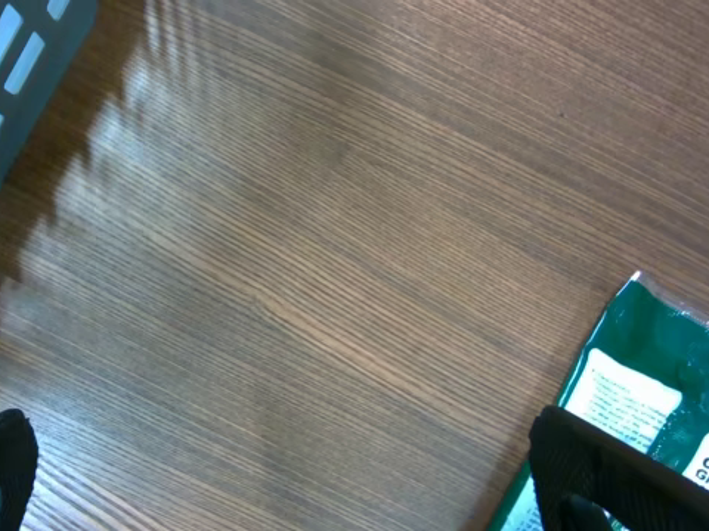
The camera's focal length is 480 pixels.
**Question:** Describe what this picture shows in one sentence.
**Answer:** A brown wood-grain surface is seen from above, with a shiny green package at the lower right, part of a grey slotted object at the top left, and black gripper fingers at the bottom edges.

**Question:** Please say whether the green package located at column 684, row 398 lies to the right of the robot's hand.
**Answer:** Yes.

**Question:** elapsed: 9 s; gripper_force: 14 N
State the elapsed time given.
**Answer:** 9 s

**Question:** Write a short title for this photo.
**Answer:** Wooden Surface From Above

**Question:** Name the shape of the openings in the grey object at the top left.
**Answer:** Rounded rectangles

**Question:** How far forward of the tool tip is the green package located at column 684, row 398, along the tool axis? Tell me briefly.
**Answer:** 0.125 m forward.

